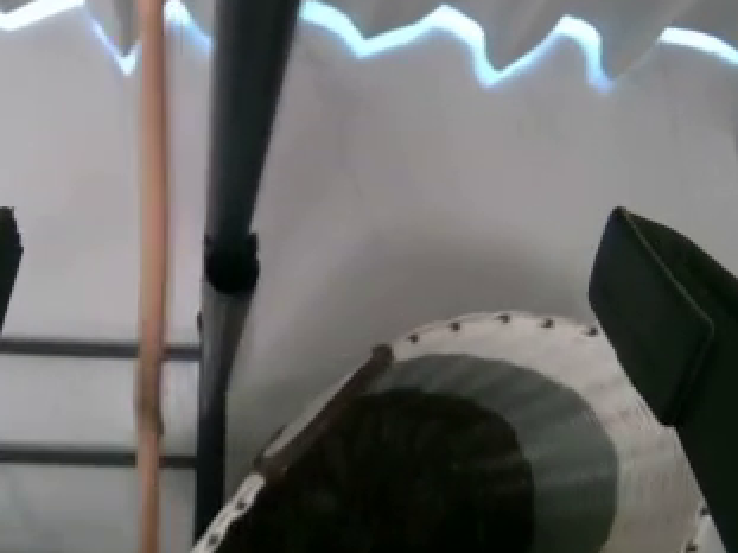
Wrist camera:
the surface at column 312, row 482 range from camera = 104 centimetres.
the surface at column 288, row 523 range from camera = 101 centimetres.
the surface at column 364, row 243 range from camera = 116 centimetres.
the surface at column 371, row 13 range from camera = 116 centimetres.
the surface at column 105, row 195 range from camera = 108 centimetres.
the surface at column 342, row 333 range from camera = 111 centimetres.
